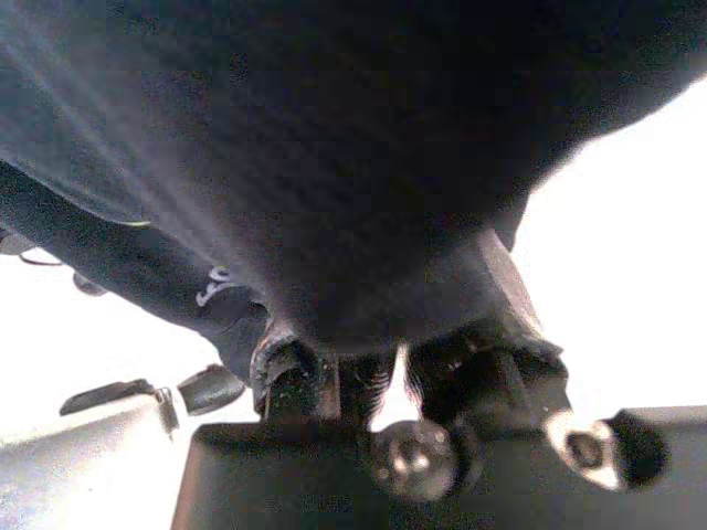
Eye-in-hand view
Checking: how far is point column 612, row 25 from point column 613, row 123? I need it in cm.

1.5

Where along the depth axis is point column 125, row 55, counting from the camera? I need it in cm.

7.0

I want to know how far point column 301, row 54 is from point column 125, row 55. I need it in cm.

2.9

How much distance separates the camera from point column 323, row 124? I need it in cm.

7.0

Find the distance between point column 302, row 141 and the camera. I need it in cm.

7.2

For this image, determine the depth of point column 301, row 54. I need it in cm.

6.5

